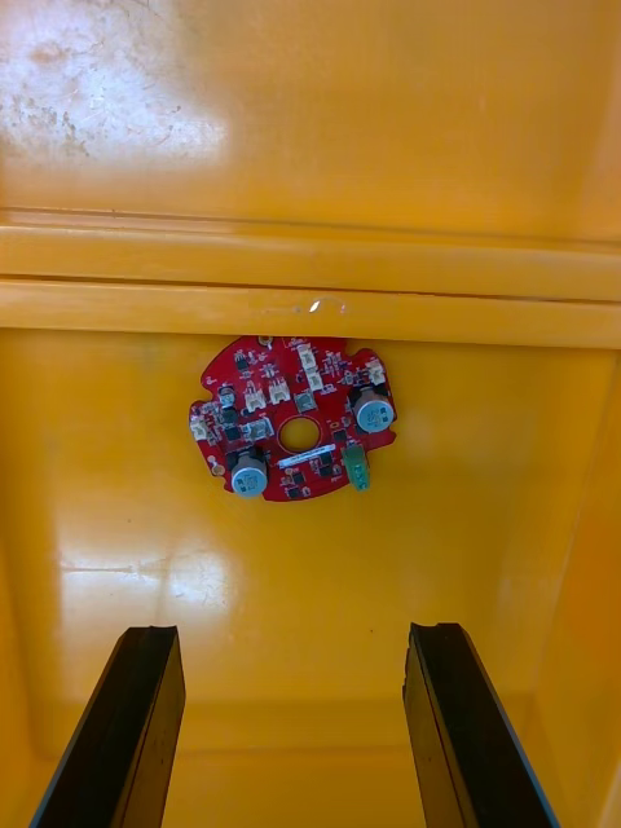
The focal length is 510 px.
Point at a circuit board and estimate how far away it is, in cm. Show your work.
Pixel: (252, 392)
Opposite edges: (190, 417), (392, 421)
Size in pixels = sqrt((392 - 190)^2 + (421 - 417)^2) = 202 px
Actual size ≈ 8.9 cm
Depth = focal length * actual size / size in pixels = 510 * 8.9 / 202 = 22.5 cm
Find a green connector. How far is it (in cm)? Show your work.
Pixel: (355, 461)
Opposite edges: (352, 447), (361, 489)
Size in pixels = sqrt((361 - 352)^2 + (489 - 447)^2) = 43 px
Actual size ≈ 2.0 cm
Depth = focal length * actual size / size in pixels = 510 * 2.0 / 43 = 23.7 cm
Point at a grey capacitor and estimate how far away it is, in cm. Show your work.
Pixel: (371, 412)
Opposite edges: (355, 402), (391, 424)
Size in pixels = sqrt((391 - 355)^2 + (424 - 402)^2) = 42 px
Actual size ≈ 1.8 cm
Depth = focal length * actual size / size in pixels = 510 * 1.8 / 42 = 21.9 cm
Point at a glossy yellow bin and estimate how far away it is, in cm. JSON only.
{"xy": [471, 202], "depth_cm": 21.6}
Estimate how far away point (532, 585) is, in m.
0.285
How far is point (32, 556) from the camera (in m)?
0.259
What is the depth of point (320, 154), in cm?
20.7
